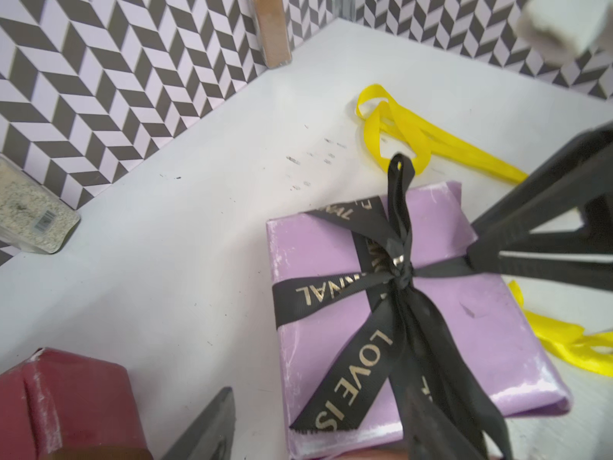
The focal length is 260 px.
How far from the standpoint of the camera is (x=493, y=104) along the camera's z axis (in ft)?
1.18

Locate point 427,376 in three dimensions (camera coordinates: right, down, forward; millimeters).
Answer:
(59, 67, 124)

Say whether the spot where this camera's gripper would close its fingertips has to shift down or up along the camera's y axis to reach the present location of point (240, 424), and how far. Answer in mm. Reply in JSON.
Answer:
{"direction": "down", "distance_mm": 79}

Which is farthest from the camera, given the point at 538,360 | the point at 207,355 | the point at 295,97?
the point at 295,97

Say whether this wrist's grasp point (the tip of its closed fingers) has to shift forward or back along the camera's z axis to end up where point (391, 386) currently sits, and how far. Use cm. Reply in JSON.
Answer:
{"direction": "forward", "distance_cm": 3.0}

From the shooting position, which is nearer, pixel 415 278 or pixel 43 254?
pixel 415 278

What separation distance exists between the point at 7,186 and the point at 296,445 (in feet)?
1.05

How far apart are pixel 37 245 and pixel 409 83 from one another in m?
0.51

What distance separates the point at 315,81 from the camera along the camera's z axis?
16.57 inches

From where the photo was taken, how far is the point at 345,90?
40.1 cm

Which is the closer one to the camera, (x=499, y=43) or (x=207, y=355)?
(x=207, y=355)

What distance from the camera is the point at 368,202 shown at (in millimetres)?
178

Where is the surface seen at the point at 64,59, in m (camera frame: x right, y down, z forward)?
(-0.242, -0.158, 0.261)

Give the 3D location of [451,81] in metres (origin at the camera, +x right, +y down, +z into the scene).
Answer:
(0.215, -0.205, 0.394)

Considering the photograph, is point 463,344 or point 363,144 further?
point 363,144

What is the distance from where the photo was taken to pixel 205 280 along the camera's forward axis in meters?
0.25

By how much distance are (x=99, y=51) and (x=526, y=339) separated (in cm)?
43.1

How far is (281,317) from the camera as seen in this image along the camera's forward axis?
141mm

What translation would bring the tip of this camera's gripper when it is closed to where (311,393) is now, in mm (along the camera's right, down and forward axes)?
(4, 20, 29)

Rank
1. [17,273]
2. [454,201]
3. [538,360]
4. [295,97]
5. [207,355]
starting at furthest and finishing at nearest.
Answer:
[295,97]
[17,273]
[207,355]
[454,201]
[538,360]

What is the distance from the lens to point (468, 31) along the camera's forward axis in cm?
45.1

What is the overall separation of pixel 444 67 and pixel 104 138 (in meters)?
0.49

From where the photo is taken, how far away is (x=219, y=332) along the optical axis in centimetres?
22.0

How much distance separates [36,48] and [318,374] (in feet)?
1.19

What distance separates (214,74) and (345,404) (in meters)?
0.43

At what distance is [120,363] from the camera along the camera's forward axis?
21.2 cm

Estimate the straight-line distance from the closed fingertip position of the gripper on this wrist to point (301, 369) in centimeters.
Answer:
3.6
